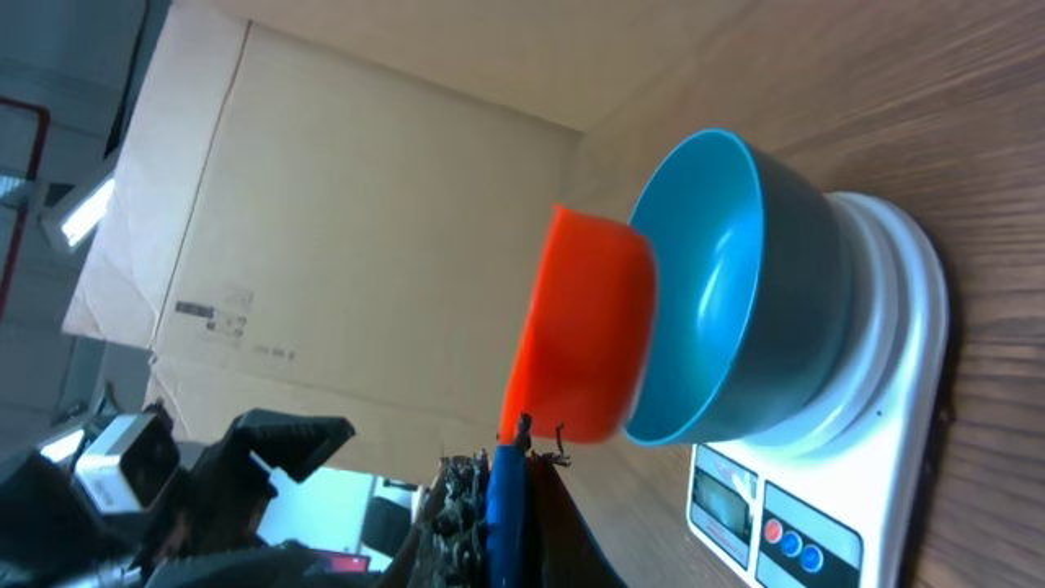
Input: Check whether the orange scoop at (590, 320) measures more than 1.3 centimetres from side to side. Write 1 for yes and 0 for no.
Output: 1
Input: What does the orange scoop at (590, 320) measure lengthwise (centimetres)? No need to be exact.
Output: around 5 centimetres
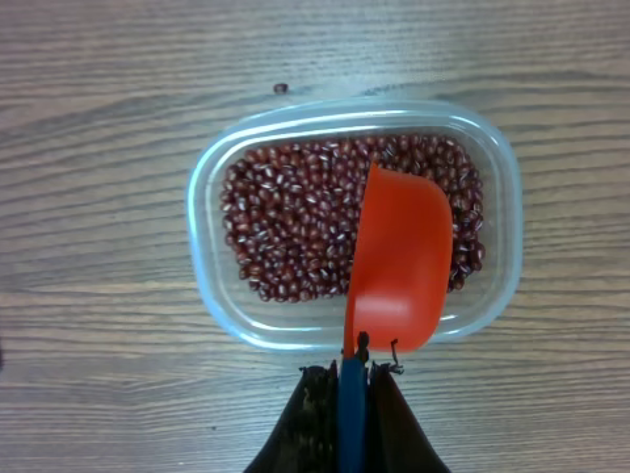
Input: Check whether the orange-red scoop at (404, 243) measures more than 5.9 centimetres from side to side. Write 1 for yes and 0 for no.
Output: 0
Input: What does the orange-red scoop at (404, 243) measure lengthwise (centimetres)? No need to be exact.
Output: around 6 centimetres
